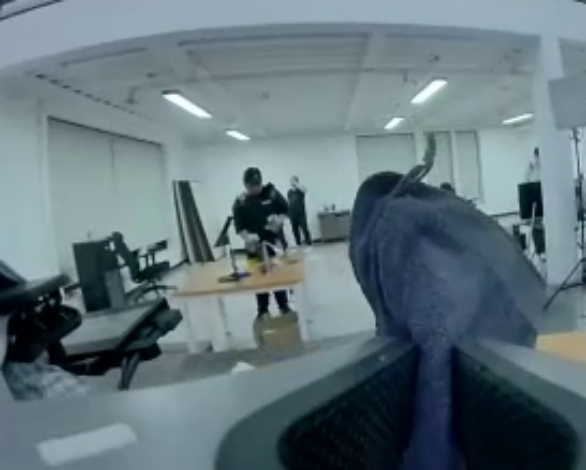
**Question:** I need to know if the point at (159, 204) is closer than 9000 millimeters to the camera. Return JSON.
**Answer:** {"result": true}

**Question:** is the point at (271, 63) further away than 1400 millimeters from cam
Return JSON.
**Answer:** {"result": true}

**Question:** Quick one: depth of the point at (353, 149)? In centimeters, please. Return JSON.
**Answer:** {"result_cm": 549.3}

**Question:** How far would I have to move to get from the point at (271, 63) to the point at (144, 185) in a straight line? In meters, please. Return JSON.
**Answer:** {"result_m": 3.610}

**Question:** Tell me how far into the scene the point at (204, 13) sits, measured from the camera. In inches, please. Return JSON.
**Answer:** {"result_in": 81.8}

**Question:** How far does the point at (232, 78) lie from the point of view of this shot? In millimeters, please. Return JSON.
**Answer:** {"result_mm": 3395}

